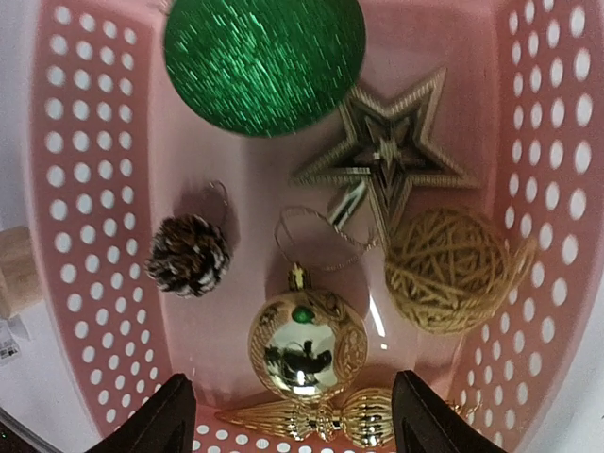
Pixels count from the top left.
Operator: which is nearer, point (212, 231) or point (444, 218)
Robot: point (444, 218)
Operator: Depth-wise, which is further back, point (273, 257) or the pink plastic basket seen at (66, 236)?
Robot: point (273, 257)
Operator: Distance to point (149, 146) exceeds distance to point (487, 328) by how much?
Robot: ~3.7 cm
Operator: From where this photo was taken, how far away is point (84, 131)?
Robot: ~12.7 cm
